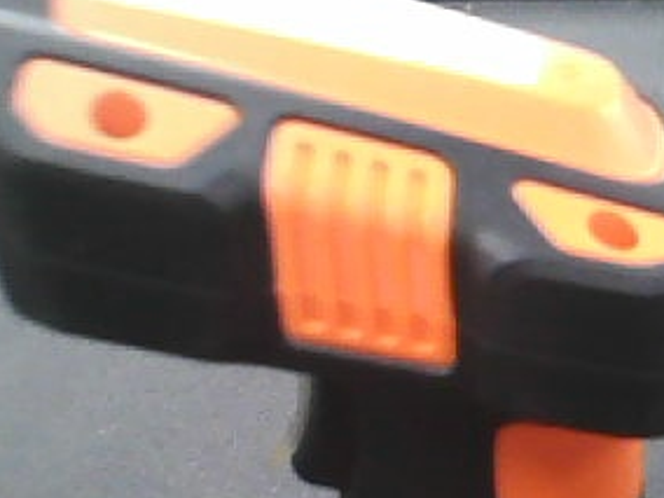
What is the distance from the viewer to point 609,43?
0.673m

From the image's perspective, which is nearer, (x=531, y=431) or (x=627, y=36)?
(x=531, y=431)

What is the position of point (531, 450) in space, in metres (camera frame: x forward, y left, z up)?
(0.166, -0.029, -0.029)

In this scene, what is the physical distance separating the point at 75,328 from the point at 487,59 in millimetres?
64

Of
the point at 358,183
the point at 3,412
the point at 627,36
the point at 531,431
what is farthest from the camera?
the point at 627,36

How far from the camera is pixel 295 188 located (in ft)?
0.455

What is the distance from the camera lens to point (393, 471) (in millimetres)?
176

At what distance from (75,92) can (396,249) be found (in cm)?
4.2

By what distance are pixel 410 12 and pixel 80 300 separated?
0.195ft

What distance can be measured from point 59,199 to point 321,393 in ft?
0.189

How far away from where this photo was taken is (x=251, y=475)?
1.174 feet

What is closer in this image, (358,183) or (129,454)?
(358,183)

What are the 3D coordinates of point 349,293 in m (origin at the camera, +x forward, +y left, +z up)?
(0.143, -0.002, -0.006)

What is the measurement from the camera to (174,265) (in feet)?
0.463

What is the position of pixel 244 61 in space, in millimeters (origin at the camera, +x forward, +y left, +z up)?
(149, 11, 24)

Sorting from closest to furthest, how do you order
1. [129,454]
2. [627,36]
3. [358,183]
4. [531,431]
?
[358,183]
[531,431]
[129,454]
[627,36]

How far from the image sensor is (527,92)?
150 mm

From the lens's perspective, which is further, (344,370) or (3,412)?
(3,412)

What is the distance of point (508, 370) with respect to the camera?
0.468 feet

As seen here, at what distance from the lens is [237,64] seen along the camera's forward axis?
14.9cm

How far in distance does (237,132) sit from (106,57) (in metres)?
0.019

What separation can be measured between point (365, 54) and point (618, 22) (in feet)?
1.939

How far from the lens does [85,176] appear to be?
0.451 feet
